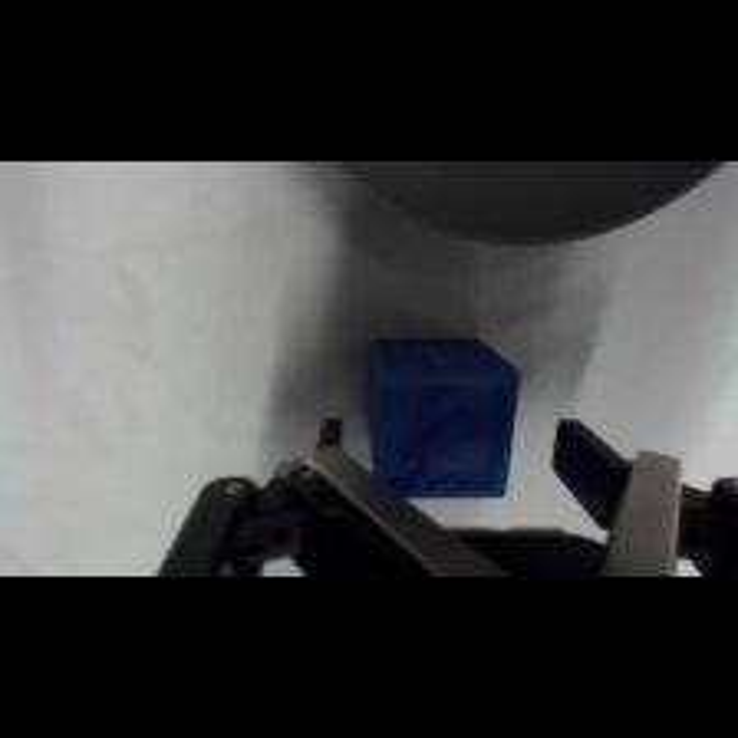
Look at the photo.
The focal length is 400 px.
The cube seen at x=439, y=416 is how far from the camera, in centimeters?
15.9 cm, roughly.
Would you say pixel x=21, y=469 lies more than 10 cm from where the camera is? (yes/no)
Yes.
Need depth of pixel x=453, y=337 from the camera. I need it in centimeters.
Depth: 19.9 cm.
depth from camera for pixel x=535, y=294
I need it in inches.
Roughly 7.6 in from the viewpoint.
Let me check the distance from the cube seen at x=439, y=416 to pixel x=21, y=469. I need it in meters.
About 0.222 m.
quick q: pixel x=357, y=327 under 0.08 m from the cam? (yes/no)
No.
